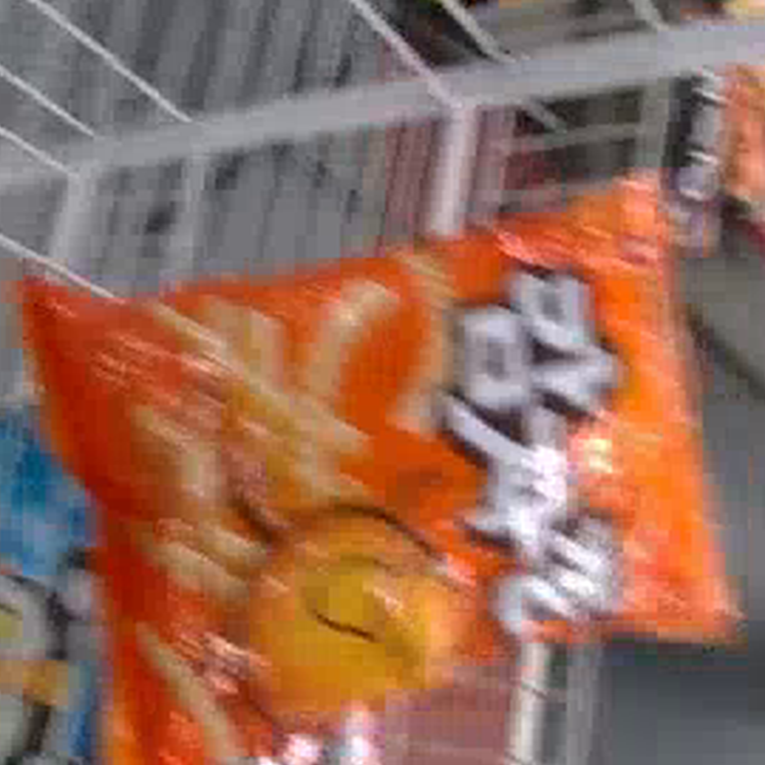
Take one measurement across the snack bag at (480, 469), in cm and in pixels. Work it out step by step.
True span: about 20.1 cm
Edges: (101, 538), (695, 431)
Apparent span = sqrt((695 - 101)^2 + (538 - 431)^2) = 604 px
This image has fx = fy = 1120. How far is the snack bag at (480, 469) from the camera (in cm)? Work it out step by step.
Depth = focal length * true span / apparent span = 1120 * 20.1 / 604 = 37.3 cm
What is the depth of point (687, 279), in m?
1.29
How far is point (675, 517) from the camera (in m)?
0.38
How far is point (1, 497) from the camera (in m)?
0.48
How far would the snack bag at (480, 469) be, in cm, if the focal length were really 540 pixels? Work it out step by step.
Depth = focal length * true span / apparent span = 540 * 20.1 / 604 = 18.0 cm
